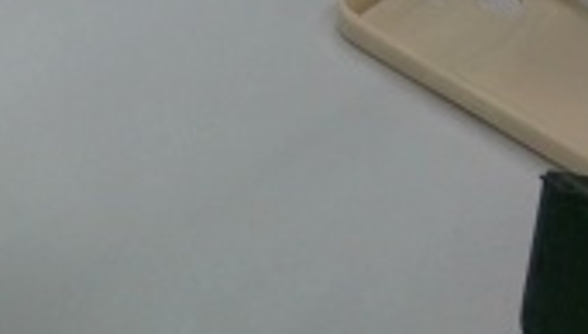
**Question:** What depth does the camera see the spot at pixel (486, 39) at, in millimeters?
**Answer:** 298 millimeters

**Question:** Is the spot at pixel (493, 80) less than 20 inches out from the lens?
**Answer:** yes

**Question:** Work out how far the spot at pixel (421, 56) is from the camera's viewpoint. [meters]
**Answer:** 0.282 meters

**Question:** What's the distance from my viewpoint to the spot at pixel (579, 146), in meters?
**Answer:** 0.264 meters

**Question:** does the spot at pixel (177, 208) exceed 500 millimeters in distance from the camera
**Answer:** no

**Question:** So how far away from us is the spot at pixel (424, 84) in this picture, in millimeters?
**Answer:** 281 millimeters

